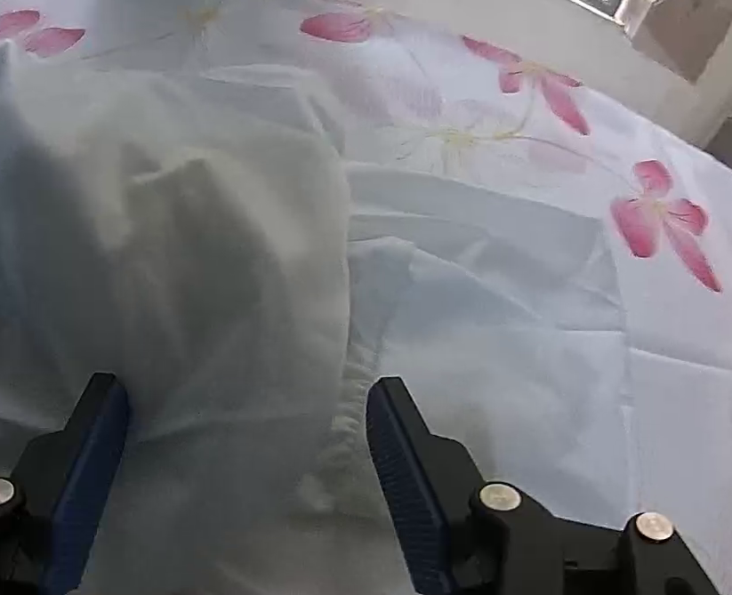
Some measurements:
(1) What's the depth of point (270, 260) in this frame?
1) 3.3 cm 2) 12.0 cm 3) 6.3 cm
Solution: 2
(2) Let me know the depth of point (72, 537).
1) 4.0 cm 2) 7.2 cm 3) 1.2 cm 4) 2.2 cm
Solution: 2
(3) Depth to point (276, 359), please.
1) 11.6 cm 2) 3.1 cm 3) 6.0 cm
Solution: 1
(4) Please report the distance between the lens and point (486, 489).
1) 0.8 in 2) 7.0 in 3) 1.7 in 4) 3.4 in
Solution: 4
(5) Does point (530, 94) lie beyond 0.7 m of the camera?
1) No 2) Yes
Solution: 1
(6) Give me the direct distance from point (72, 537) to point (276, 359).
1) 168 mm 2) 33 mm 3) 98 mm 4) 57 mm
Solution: 4
